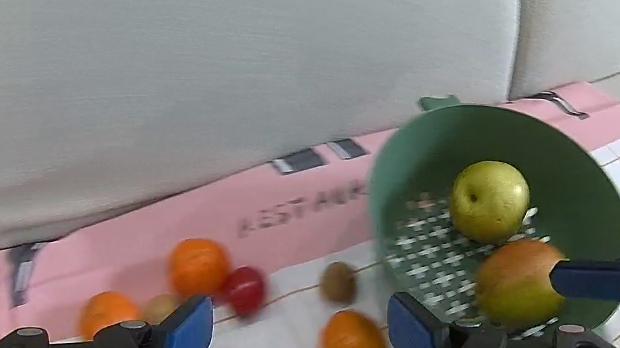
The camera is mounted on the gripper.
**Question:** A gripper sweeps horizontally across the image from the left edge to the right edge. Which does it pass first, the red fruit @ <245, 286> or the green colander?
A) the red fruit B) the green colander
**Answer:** A

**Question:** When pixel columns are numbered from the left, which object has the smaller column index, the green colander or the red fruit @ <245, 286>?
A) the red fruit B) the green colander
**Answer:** A

